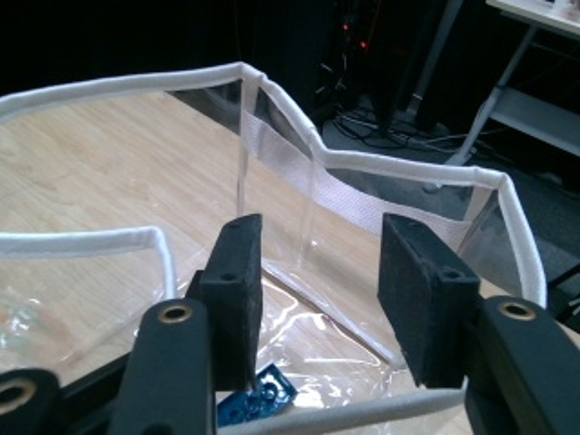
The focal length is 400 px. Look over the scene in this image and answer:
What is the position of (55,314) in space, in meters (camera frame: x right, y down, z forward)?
(-0.196, 0.081, 0.327)

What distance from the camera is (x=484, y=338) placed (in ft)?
0.219

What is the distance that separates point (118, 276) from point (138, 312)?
0.046 metres

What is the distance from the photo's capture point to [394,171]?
20.8cm

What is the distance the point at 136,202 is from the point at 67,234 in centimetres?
30.9

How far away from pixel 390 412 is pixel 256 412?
0.217m

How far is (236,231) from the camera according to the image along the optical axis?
9.4 centimetres

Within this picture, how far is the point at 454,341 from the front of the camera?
0.247 ft

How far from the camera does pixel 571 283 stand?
4.411ft

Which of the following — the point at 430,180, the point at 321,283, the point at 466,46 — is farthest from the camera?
the point at 466,46

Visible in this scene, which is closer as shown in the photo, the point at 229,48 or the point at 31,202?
the point at 31,202

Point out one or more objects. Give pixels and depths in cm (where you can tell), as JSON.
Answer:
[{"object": "clear bag", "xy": [377, 182]}, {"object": "blue brick", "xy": [258, 399], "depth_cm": 30.0}]

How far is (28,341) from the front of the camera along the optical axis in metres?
0.307

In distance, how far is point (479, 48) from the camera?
5.736 ft

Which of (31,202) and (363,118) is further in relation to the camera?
(363,118)

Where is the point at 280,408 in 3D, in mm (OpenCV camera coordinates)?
(-8, 146, 300)

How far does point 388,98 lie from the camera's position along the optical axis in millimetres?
1735
